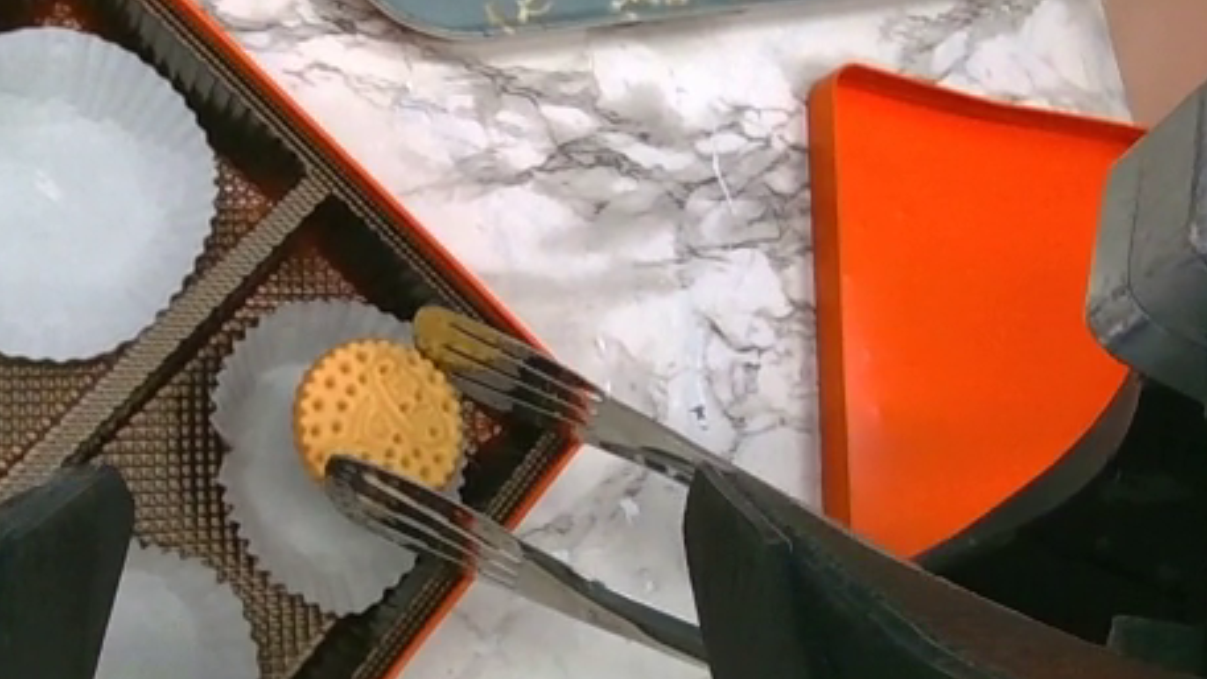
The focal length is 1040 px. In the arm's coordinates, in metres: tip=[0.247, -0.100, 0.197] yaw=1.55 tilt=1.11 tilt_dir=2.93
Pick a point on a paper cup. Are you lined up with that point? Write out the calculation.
Paper cup: pixel (257, 535)
Going straight down, the gripper lands at: (233, 533)
Offset right in the image ≈ 0.006 m
Offset up in the image ≈ 0.000 m
Image right, in the arm's axes = (cos(yaw), sin(yaw)) = (cos(1.55), sin(1.55)) = (0.021, 1.000)
Image up, in the arm's axes = (-sin(yaw), cos(yaw)) = (-1.000, 0.021)
Move = offset right × image right + offset up × image up = 0.006 × (0.021, 1.000) + 0.000 × (-1.000, 0.021) = (0.000, 0.006) m
New position = tip + move = (0.247, -0.100) + (0.000, 0.006) = (0.247, -0.094) m
Distance to move = √(0.000² + 0.006²) = 0.006 m
Lined up (within 0.02 m)? 0.006 < 0.02, so yes
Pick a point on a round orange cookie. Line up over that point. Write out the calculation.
Round orange cookie: pixel (379, 413)
Going straight down, the gripper lands at: (233, 533)
Offset right in the image ≈ 0.037 m
Offset up in the image ≈ 0.034 m
Image right, in the arm's axes = (cos(yaw), sin(yaw)) = (cos(1.55), sin(1.55)) = (0.021, 1.000)
Image up, in the arm's axes = (-sin(yaw), cos(yaw)) = (-1.000, 0.021)
Move = offset right × image right + offset up × image up = 0.037 × (0.021, 1.000) + 0.034 × (-1.000, 0.021) = (-0.033, 0.038) m
New position = tip + move = (0.247, -0.100) + (-0.033, 0.038) = (0.214, -0.062) m
Distance to move = √((-0.033)² + 0.038²) = 0.050 m
Lined up before moving (within 0.02 m)? 0.050 ≥ 0.02, so no
